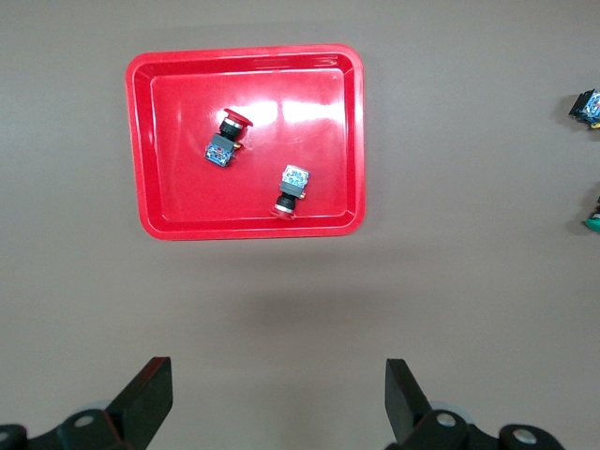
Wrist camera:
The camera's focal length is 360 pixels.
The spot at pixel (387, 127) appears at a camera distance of 53.4 centimeters.
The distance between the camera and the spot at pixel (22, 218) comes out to 57.1 centimeters.
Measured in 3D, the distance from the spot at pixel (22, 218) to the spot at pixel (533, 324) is 83.1 centimeters.
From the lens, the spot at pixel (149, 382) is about 12.9 centimeters away.
